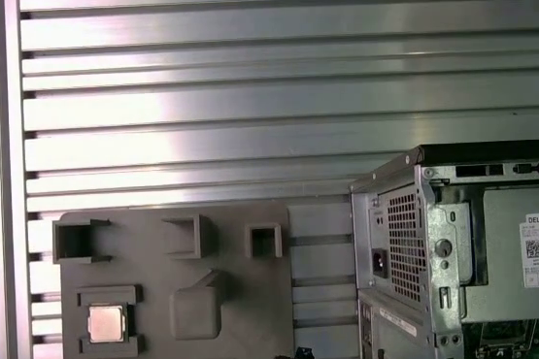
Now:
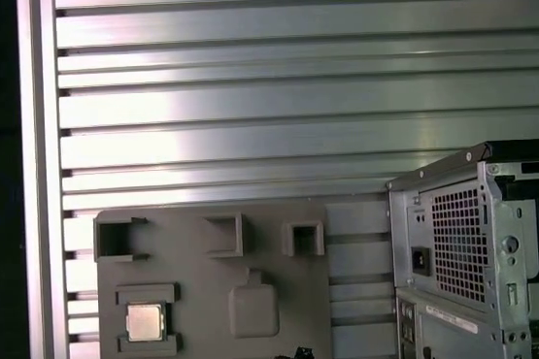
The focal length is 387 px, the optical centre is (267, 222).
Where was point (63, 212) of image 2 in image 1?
[27, 213]
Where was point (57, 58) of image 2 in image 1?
[22, 61]
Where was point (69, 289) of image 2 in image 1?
[33, 291]
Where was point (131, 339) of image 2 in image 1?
[93, 340]
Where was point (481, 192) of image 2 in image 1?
[417, 196]
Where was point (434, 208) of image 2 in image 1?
[389, 210]
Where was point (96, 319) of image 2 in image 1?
[60, 321]
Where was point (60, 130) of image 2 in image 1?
[25, 132]
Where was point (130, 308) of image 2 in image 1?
[92, 309]
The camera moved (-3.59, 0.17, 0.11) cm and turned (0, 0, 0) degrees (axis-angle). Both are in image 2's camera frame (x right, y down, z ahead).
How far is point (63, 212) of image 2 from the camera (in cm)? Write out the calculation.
Match in image 1: (27, 213)
Lens distortion: small
With the camera's turn undone = (27, 213) rotated by (0, 0, 0) degrees = (27, 213)
Parallax in x = 27 - 63 = -36 px
Pixels from centre = 27 - 267 = -240 px
Depth = (focal length × move right - pixels from centre × move ahead) / parallax = (387 × (-3.59) - (-240) × 0.11) / (-36) = (-1389.33 - (-26.4)) / (-36) = -1362.93 / (-36) = 37.9 cm
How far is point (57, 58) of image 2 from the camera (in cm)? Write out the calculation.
Match in image 1: (22, 61)
Lens distortion: small
With the camera's turn undone = (22, 61) rotated by (0, 0, 0) degrees = (22, 61)
Parallax in x = 22 - 57 = -35 px
Pixels from centre = 22 - 267 = -245 px
Depth = (focal length × move right - pixels from centre × move ahead) / parallax = (387 × (-3.59) - (-245) × 0.11) / (-35) = (-1389.33 - (-26.95)) / (-35) = -1362.38 / (-35) = 38.9 cm
